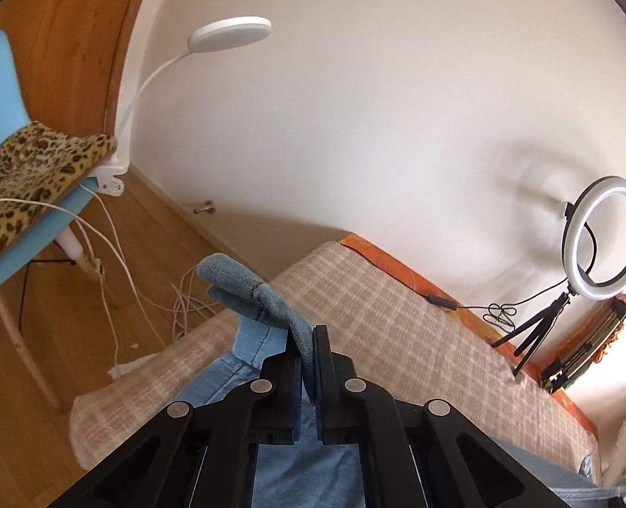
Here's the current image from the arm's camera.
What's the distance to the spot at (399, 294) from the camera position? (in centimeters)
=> 50.1 cm
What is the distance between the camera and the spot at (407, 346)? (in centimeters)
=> 39.5 cm
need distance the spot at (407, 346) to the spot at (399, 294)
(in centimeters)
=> 12.8 cm
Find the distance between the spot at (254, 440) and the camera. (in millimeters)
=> 59 mm
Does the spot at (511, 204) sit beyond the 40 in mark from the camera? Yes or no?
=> No
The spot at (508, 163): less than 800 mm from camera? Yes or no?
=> Yes
